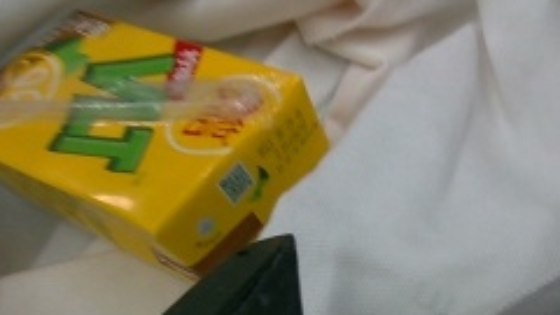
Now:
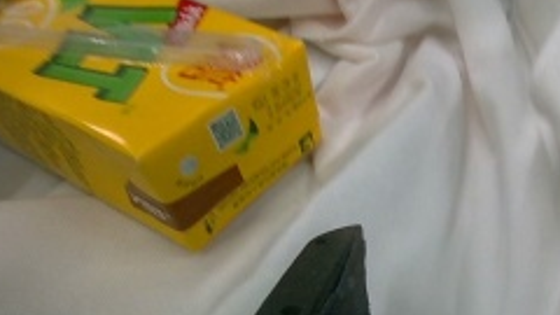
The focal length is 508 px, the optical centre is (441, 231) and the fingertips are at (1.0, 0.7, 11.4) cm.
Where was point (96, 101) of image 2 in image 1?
[108, 173]
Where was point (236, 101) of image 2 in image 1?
[241, 153]
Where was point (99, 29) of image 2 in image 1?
[102, 89]
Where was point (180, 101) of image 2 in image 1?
[187, 162]
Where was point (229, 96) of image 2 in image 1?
[234, 150]
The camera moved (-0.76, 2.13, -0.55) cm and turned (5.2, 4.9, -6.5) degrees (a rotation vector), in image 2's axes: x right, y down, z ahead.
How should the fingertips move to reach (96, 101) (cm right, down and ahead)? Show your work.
In image 1: (108, 173)
Lens distortion: small
With the camera's turn undone = (108, 173) rotated by (-5.2, -4.9, 6.5) degrees = (53, 175)
Parallax in y = 175 − 101 = 74 px
Pixels from centre = 175 − 231 = -56 px
Depth = (focal length × move down − pixels from centre × move ahead) ÷ parallax = (508 × 2.13 − (-56) × (-0.55)) ÷ 74 = (1082.04 − 30.8) ÷ 74 = 1051.24 ÷ 74 = 14.2 cm
Right of the camera = (x − centre x) × depth ÷ focal length = (96 − 441) × 14.2 ÷ 508 = -9.6 cm
Down from the camera = (y − centre y) × depth ÷ focal length = (101 − 231) × 14.2 ÷ 508 = -3.6 cm
Offset = (right, down, depth) − fingertips = (-9.6, -3.6, 14.2) − (1.0, 0.7, 11.4) = (-10.6, -4.3, 2.8) cm
Between the fingers? no
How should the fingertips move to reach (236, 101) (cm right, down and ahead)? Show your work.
In image 1: (241, 153)
Lens distortion: small
With the camera's turn undone = (241, 153) rotated by (-5.2, -4.9, 6.5) degrees = (200, 172)
Parallax in y = 172 − 101 = 71 px
Pixels from centre = 172 − 231 = -59 px
Depth = (focal length × move down − pixels from centre × move ahead) ÷ parallax = (508 × 2.13 − (-59) × (-0.55)) ÷ 71 = (1082.04 − 32.45) ÷ 71 = 1049.59 ÷ 71 = 14.8 cm
Right of the camera = (x − centre x) × depth ÷ focal length = (236 − 441) × 14.8 ÷ 508 = -6.0 cm
Down from the camera = (y − centre y) × depth ÷ focal length = (101 − 231) × 14.8 ÷ 508 = -3.8 cm
Offset = (right, down, depth) − fingertips = (-6.0, -3.8, 14.8) − (1.0, 0.7, 11.4) = (-7.0, -4.5, 3.4) cm
Between the fingers? no
